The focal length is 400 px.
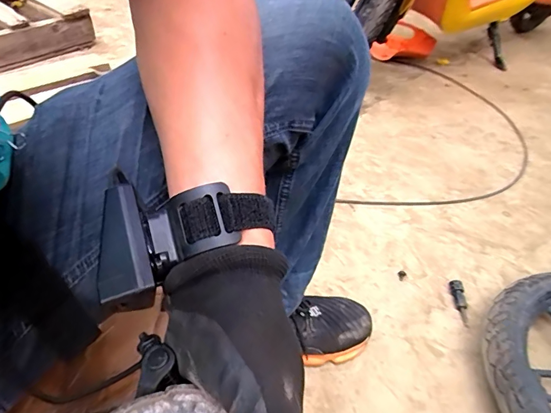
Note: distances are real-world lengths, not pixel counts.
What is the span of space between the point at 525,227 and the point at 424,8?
903 mm

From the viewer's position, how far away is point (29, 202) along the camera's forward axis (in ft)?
0.954

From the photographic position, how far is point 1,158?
28.7 cm

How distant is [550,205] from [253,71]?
925mm

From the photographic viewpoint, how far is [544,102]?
130.3 centimetres

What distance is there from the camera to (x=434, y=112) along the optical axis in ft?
3.877

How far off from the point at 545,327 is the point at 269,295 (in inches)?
25.83

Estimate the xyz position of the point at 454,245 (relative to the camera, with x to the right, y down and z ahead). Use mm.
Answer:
(355, 78, 799)

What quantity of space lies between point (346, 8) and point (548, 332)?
0.634 meters

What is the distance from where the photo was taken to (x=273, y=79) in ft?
0.972

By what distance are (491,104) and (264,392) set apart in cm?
136.1

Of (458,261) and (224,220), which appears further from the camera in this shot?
(458,261)

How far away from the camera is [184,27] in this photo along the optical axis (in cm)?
24.0

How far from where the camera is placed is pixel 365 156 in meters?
1.014

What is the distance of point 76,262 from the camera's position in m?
0.298

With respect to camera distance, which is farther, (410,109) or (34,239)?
(410,109)

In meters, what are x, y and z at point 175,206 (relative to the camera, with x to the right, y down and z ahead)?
(-0.055, 0.000, 0.223)

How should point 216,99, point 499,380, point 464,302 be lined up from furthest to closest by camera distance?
point 464,302 > point 499,380 > point 216,99

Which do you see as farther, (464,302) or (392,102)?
(392,102)

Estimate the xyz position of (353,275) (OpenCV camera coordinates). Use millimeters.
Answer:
(141, 126, 733)

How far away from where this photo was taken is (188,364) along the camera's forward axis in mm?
207

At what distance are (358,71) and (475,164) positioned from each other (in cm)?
82.4

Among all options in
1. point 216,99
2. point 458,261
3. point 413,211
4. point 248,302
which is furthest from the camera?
point 413,211
